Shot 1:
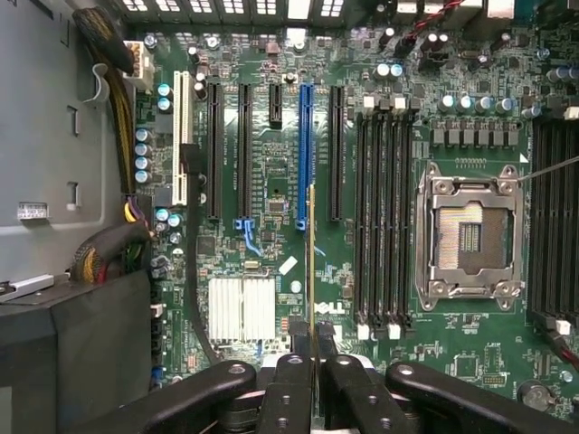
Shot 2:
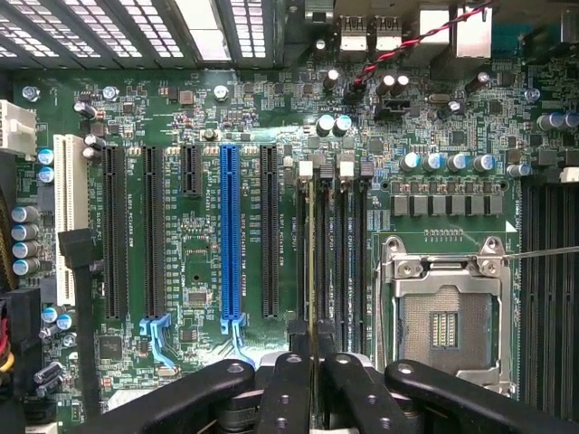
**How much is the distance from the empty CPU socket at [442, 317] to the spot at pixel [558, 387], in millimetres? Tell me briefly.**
Approximately 77 millimeters.

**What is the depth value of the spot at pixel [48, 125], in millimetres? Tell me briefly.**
Depth: 187 millimeters.

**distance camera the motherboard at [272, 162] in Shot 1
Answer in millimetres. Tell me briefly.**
243 millimeters.

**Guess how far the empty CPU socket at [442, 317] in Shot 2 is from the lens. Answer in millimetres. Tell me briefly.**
About 193 millimeters from the camera.

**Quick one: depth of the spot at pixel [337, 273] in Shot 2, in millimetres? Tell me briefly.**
Roughly 190 millimeters.

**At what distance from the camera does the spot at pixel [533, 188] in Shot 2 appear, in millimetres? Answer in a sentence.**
Its depth is about 192 millimeters.

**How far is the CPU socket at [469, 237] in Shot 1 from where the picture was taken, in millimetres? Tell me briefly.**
Roughly 246 millimeters.

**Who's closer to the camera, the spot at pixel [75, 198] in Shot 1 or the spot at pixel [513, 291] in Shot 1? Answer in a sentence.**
That would be the spot at pixel [75, 198] in Shot 1.

